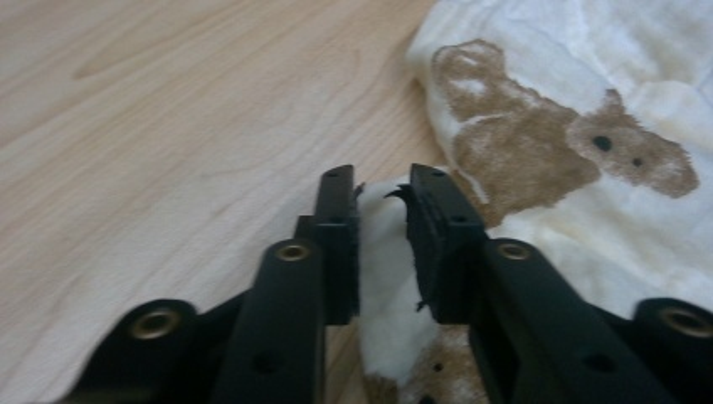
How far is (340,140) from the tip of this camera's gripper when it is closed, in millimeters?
37

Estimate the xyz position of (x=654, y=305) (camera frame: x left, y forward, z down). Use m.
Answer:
(-0.051, 0.062, 0.018)

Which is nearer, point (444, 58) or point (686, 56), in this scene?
point (444, 58)

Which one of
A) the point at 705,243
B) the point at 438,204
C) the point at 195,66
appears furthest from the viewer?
the point at 195,66

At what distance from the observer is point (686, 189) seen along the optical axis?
0.116m

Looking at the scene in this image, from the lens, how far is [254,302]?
0.062 m

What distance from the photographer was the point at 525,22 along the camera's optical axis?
0.487 ft

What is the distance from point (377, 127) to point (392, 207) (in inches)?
1.64

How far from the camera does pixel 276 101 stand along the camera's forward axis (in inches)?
5.26

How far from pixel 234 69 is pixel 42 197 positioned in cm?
7.5

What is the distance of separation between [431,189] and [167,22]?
0.420ft

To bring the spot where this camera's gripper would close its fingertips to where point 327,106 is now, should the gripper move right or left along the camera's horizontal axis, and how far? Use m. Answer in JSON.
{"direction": "left", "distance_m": 0.021}

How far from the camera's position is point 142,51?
13.7cm

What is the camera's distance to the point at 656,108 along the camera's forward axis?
0.138 metres

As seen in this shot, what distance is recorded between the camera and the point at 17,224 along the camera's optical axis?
0.357 ft

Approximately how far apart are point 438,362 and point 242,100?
10.7cm

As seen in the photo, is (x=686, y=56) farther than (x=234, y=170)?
Yes

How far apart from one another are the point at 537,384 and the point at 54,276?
124 millimetres

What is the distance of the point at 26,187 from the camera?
0.371ft

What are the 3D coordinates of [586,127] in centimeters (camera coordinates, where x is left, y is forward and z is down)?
(-8.0, 12.5, -2.6)

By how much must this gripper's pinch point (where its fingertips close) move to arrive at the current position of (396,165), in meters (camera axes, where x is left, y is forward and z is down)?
(-0.004, 0.015, -0.019)

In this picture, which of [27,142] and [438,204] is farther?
[27,142]

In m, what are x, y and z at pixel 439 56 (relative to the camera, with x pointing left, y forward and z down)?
(-0.031, 0.130, -0.052)

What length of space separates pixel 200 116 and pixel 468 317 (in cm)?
10.8

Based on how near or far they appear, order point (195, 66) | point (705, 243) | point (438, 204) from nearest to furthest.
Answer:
point (438, 204)
point (705, 243)
point (195, 66)

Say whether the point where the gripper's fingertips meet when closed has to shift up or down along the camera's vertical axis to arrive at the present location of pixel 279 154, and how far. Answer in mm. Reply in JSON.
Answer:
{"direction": "up", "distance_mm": 23}

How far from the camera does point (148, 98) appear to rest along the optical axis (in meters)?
0.129
